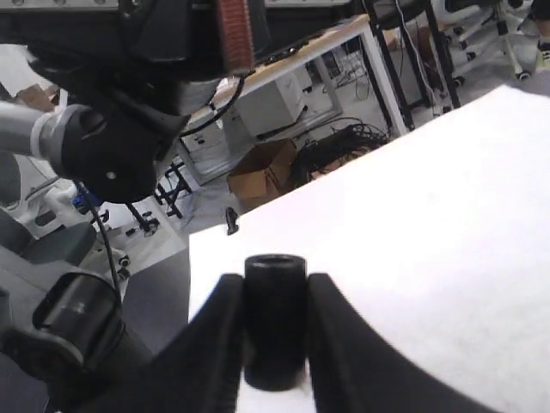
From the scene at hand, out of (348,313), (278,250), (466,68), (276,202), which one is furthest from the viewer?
(466,68)

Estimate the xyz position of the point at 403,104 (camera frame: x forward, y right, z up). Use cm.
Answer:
(207.9, 62.9, 40.4)

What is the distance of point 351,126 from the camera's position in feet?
7.144

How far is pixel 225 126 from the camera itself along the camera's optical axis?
339.9 centimetres

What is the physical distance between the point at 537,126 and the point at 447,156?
11.8cm

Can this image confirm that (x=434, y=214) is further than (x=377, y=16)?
No

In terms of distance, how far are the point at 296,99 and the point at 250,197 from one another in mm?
1240

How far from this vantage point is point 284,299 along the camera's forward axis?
0.352ft

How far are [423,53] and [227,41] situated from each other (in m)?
2.424

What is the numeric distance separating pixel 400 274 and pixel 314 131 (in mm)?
2375

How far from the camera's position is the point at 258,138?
3131 mm

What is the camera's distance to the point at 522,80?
0.696 meters

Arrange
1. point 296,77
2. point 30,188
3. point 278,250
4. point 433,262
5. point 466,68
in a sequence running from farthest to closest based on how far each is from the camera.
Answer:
1. point 296,77
2. point 466,68
3. point 30,188
4. point 278,250
5. point 433,262

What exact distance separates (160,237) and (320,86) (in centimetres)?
182.3

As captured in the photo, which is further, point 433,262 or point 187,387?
point 433,262

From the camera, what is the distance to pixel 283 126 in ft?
10.066

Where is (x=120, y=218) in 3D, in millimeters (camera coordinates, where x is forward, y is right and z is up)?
(2987, -1098, -229)

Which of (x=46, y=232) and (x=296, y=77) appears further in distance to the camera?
(x=296, y=77)

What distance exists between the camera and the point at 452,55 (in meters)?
2.737

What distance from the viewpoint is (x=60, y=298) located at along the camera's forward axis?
0.400 meters

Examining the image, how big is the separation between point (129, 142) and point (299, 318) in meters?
0.211

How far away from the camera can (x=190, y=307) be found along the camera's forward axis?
23.01 inches

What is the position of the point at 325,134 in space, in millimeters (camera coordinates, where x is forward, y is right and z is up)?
(2661, 313, 329)
